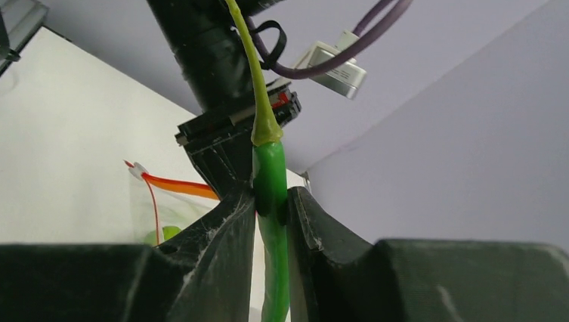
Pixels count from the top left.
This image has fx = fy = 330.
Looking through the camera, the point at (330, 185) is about 91.9 cm away.
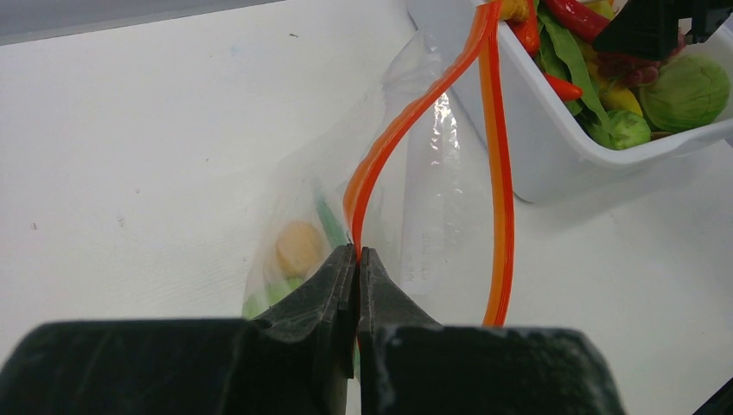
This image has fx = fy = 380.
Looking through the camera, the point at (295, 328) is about 7.4 cm away.
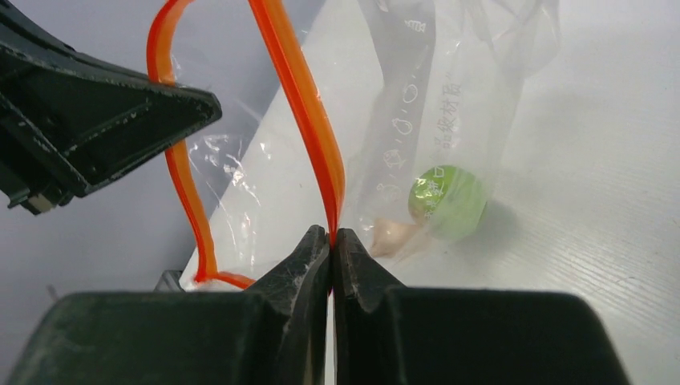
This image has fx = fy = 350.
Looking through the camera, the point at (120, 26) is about 47.6 cm away.
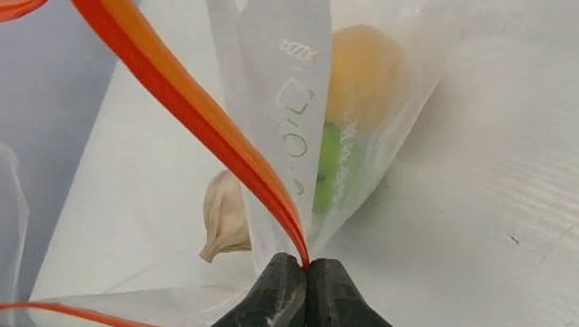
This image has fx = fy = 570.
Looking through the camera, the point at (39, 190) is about 67.8 cm away.
